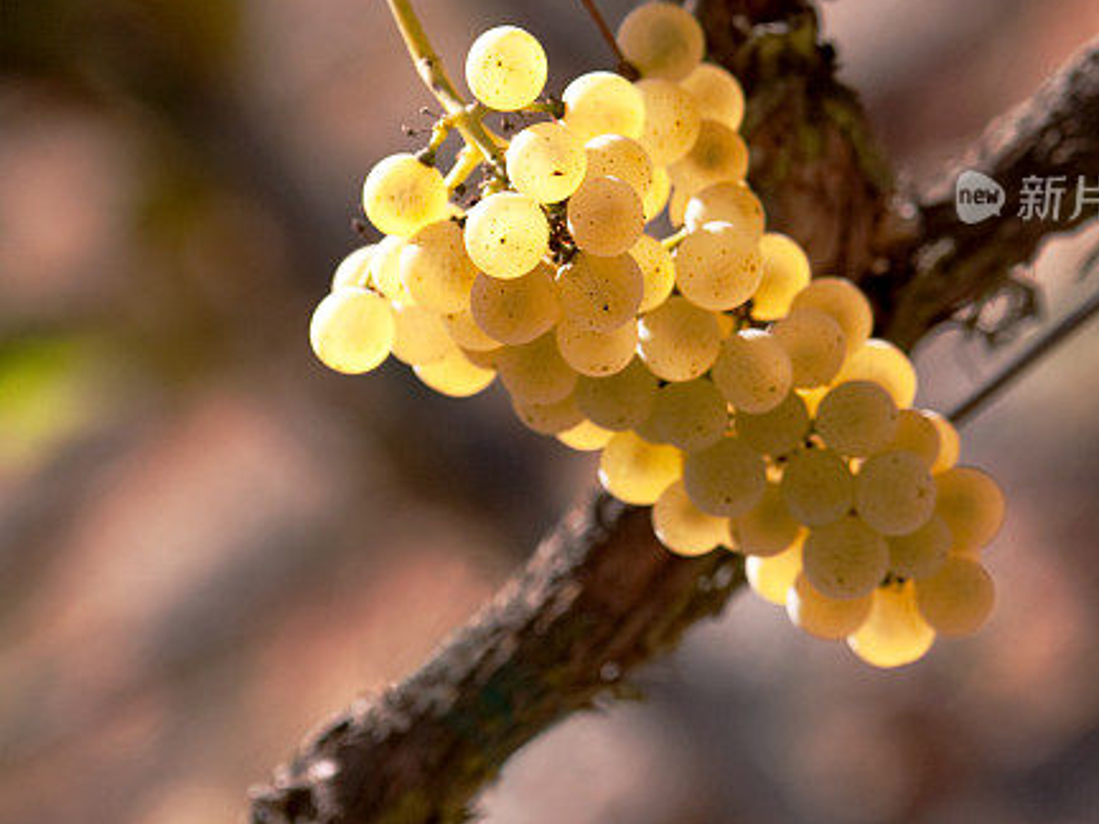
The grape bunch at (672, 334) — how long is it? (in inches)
4.7
